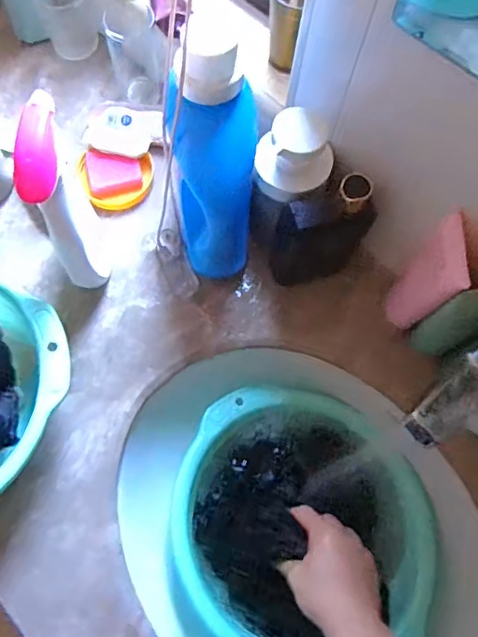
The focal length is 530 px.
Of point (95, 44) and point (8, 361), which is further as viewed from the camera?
point (95, 44)

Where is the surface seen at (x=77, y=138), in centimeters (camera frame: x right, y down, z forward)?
(-21.7, -24.2, 67.9)

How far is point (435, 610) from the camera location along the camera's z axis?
23.71 inches

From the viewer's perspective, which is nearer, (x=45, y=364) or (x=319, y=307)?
(x=45, y=364)

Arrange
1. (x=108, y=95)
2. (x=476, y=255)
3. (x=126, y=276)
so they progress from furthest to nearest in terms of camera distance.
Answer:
(x=108, y=95), (x=126, y=276), (x=476, y=255)

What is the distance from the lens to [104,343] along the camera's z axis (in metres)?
0.608

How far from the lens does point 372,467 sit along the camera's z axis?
664mm

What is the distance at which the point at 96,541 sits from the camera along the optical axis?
552 millimetres

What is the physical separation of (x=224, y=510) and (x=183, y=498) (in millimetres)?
65

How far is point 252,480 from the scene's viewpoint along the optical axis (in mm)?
664

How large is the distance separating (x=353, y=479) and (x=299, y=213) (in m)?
0.334

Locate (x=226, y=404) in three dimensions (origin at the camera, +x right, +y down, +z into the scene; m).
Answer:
(-0.017, 0.101, 0.656)

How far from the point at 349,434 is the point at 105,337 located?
12.43 inches

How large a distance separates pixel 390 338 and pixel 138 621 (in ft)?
1.271

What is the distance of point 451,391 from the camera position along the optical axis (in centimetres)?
53.9

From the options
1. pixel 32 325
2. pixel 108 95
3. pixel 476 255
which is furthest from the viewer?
pixel 108 95

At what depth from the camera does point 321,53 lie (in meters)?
0.469

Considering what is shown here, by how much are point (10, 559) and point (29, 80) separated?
61.9cm

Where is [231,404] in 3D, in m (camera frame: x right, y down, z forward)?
(-0.011, 0.101, 0.658)

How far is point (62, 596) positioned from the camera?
0.532m

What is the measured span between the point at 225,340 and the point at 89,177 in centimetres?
27.0

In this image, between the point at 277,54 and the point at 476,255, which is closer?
the point at 476,255

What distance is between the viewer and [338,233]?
61.2 centimetres
